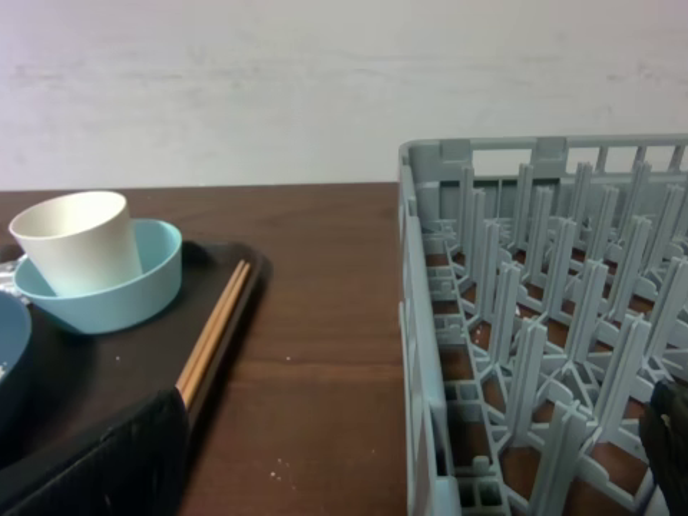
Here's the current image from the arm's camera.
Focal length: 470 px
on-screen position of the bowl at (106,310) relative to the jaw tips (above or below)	above
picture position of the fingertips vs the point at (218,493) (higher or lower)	higher
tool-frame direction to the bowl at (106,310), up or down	down
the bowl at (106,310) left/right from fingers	left 22.5 cm
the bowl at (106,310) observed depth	34.4 cm
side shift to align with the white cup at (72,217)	left 26.4 cm
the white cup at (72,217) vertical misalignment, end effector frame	down 5.1 cm
